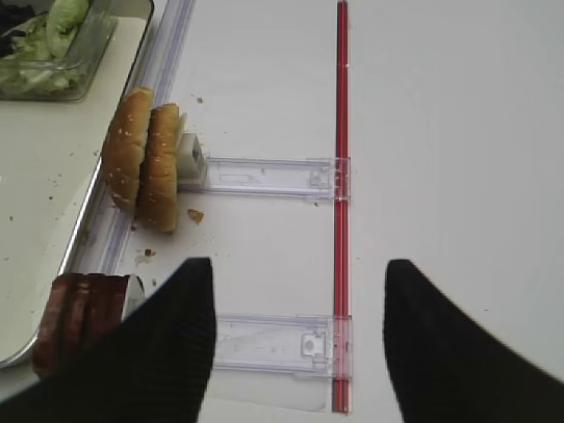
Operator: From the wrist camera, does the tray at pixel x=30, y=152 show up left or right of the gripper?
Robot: left
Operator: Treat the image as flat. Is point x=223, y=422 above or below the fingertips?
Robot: below
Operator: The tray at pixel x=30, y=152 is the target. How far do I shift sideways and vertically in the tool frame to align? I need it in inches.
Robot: 8.6 left and 3.0 down
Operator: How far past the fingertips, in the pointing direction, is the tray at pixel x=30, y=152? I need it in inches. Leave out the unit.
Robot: 11.6
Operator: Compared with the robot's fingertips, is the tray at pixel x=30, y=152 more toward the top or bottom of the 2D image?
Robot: top
